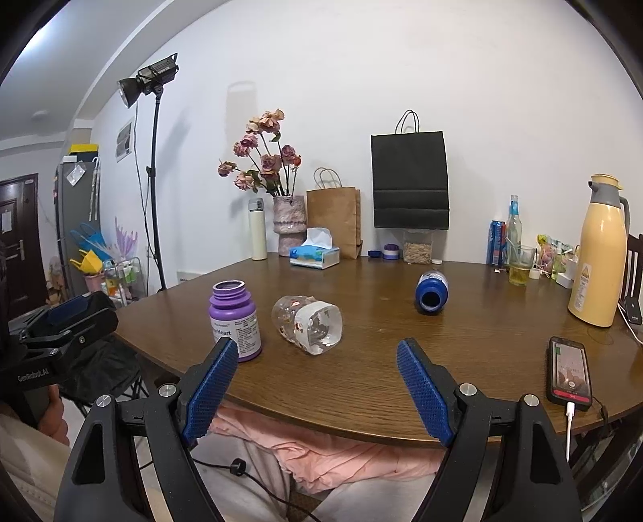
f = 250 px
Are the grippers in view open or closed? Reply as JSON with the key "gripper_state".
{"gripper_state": "open"}
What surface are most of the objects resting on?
They are resting on a dark brown wooden table with a rounded edge.
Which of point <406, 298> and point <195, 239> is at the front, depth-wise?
point <406, 298>
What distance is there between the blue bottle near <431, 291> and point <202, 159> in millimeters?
1286 mm
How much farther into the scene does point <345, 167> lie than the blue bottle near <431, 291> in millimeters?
496 mm
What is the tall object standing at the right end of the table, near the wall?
It is a yellow thermos-style jug with a dark handle.
